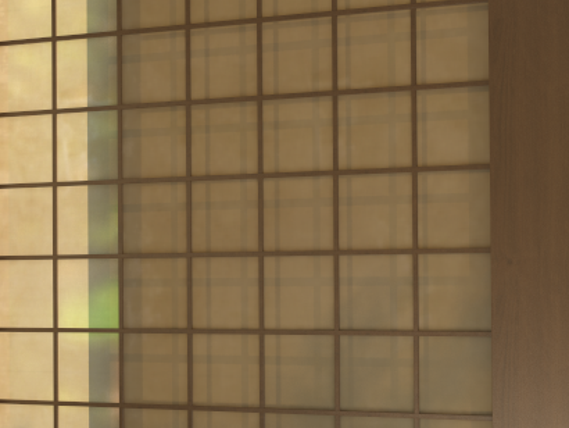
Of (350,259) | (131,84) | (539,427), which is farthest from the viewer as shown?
(131,84)

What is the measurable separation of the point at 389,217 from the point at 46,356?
131 centimetres

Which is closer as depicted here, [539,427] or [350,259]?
[539,427]

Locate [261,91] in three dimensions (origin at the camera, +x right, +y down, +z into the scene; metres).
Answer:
(-0.07, -0.39, 3.96)

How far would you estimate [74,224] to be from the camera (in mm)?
4201

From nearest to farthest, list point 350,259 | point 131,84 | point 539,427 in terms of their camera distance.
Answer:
point 539,427, point 350,259, point 131,84

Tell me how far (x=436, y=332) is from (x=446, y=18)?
0.95 m

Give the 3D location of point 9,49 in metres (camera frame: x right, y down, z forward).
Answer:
(-0.96, -0.57, 4.33)

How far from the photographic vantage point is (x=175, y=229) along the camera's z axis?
406cm

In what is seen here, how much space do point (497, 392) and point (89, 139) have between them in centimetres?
163

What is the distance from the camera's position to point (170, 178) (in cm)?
407

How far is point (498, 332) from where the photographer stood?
11.7ft

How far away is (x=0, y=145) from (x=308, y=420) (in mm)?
1469

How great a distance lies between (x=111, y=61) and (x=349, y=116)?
0.87 meters

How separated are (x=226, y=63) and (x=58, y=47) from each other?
25.2 inches

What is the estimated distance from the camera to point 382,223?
3799mm

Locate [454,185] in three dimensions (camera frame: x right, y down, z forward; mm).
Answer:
(513, -85, 3720)

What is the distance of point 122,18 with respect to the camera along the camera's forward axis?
4.17 m

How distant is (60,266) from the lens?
4.22 metres

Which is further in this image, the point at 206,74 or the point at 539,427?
the point at 206,74

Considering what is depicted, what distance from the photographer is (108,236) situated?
13.6 feet

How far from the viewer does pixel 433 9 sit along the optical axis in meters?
3.77

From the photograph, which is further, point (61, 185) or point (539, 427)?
point (61, 185)
